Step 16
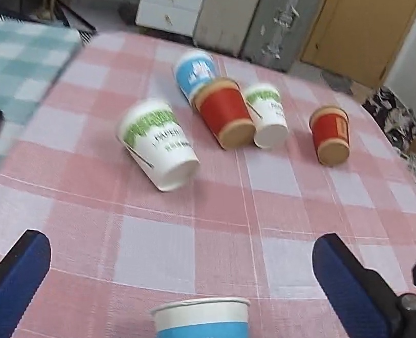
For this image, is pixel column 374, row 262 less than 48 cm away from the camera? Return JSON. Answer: {"answer": true}
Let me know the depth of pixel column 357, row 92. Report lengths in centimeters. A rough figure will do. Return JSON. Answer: {"answer_cm": 237}
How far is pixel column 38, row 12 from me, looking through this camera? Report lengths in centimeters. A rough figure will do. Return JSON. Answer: {"answer_cm": 162}
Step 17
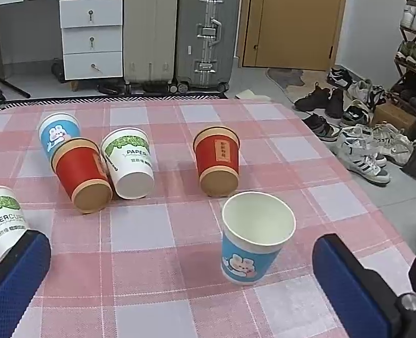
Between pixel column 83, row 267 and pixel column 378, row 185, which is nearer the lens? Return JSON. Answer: {"answer": "pixel column 83, row 267"}
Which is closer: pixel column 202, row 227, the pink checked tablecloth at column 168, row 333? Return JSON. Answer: {"answer": "pink checked tablecloth at column 168, row 333"}
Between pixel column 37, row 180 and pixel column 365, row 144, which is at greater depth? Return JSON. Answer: {"answer": "pixel column 365, row 144"}
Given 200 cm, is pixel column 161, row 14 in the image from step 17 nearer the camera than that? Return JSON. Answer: {"answer": true}
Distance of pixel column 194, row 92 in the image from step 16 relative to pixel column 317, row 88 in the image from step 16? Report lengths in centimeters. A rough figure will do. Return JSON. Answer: {"answer_cm": 43}
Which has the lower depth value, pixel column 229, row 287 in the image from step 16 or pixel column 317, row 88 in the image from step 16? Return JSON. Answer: {"answer": "pixel column 229, row 287 in the image from step 16"}
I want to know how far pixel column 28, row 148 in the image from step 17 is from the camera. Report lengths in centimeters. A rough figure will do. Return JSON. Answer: {"answer_cm": 49}
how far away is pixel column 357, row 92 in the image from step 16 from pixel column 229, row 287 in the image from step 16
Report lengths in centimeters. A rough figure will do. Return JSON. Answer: {"answer_cm": 253}
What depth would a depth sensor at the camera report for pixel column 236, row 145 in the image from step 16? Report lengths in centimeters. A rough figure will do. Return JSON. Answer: {"answer_cm": 44}
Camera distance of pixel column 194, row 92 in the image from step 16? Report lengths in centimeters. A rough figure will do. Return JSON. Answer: {"answer_cm": 45}
